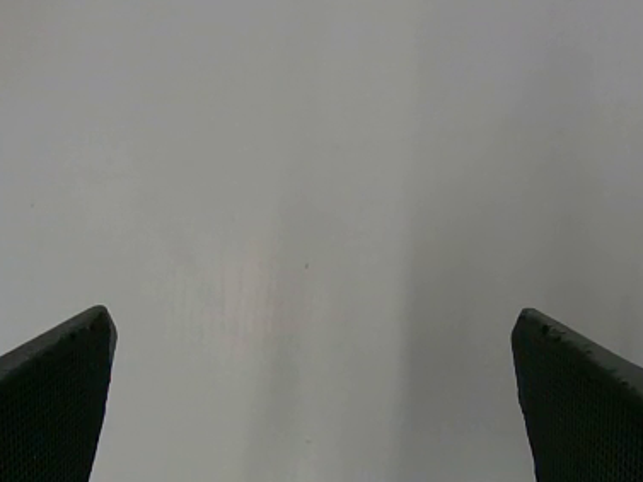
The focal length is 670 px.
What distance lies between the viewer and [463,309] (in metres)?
0.28

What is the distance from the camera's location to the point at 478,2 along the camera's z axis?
0.34m

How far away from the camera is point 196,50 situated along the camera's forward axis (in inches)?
16.36

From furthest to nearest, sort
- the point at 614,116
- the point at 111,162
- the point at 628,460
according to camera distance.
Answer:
the point at 111,162 > the point at 614,116 > the point at 628,460

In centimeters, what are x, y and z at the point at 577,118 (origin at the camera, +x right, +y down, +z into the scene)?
(10.9, -5.2, 29.0)

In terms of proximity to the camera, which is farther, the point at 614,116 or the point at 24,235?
the point at 24,235

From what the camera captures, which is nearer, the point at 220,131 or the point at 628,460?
the point at 628,460

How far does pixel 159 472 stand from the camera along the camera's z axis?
31.1 cm

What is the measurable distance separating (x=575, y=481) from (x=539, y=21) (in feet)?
0.85

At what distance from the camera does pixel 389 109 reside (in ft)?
1.10

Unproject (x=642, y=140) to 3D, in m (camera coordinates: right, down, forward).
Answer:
(0.129, -0.040, 0.274)

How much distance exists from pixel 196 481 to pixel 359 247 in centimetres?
13.2

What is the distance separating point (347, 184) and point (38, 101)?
26.2 cm

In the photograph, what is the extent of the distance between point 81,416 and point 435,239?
8.02 inches

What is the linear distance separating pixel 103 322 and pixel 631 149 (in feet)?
0.74

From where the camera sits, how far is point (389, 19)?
1.173 feet

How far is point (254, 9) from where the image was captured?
1.335 feet

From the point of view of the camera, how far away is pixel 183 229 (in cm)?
36.4

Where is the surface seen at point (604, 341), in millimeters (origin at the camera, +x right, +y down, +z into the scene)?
(106, 38, 248)

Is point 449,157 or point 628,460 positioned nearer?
point 628,460

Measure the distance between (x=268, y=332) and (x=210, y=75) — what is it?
17.0cm

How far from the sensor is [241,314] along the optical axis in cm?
32.5

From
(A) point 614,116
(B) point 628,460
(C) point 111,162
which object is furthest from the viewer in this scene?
(C) point 111,162
